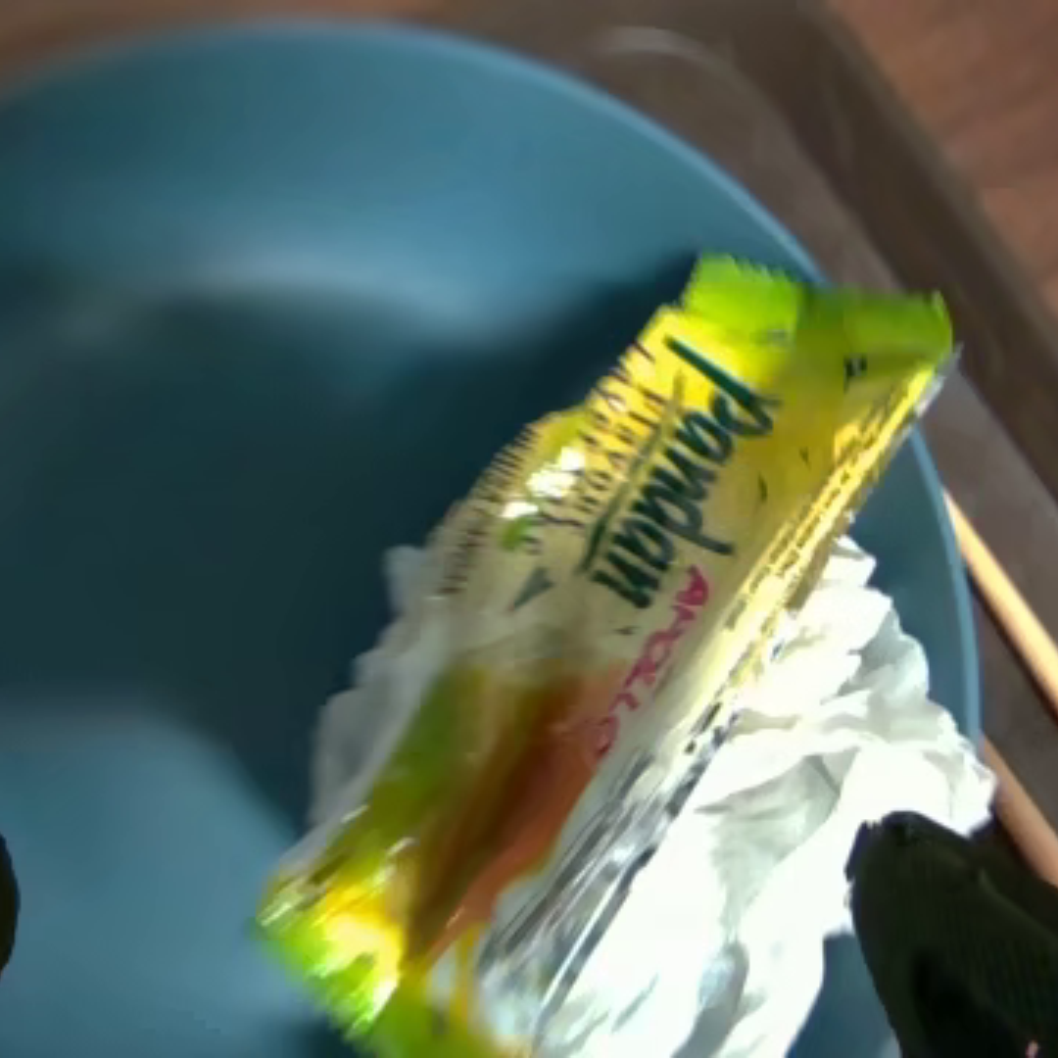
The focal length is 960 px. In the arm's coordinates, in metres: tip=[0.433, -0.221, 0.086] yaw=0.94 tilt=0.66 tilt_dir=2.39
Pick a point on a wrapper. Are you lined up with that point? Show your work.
Wrapper: pixel (639, 533)
Spot straight below the gripper: (394, 828)
Gap right in the image ~ 0.035 m
Gap up in the image ~ 0.042 m
Image right, in the arm's axes = (cos(yaw), sin(yaw)) = (cos(0.94), sin(0.94)) = (0.590, 0.808)
Image up, in the arm's axes = (-sin(yaw), cos(yaw)) = (-0.808, 0.590)
Move = gap right * image right + gap up * image up = 0.035 * (0.590, 0.808) + 0.042 * (-0.808, 0.590) = (-0.013, 0.053) m
Goal = tip + move = (0.433, -0.221) + (-0.013, 0.053) = (0.420, -0.168) m
Length of the move = sqrt((-0.013)**2 + 0.053**2) = 0.055 m
Lined up (within 0.02 m)? 0.055 >= 0.02, so no
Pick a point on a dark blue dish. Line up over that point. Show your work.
Dark blue dish: pixel (142, 357)
Spot straight below the gripper: (394, 828)
Gap right in the image ~ -0.046 m
Gap up in the image ~ 0.082 m
Image right, in the arm's axes = (cos(yaw), sin(yaw)) = (cos(0.94), sin(0.94)) = (0.590, 0.808)
Image up, in the arm's axes = (-sin(yaw), cos(yaw)) = (-0.808, 0.590)
Move = gap right * image right + gap up * image up = -0.046 * (0.590, 0.808) + 0.082 * (-0.808, 0.590) = (-0.093, 0.011) m
Goal = tip + move = (0.433, -0.221) + (-0.093, 0.011) = (0.340, -0.210) m
Length of the move = sqrt((-0.093)**2 + 0.011**2) = 0.094 m
Lined up before moving (within 0.02 m)? 0.094 >= 0.02, so no
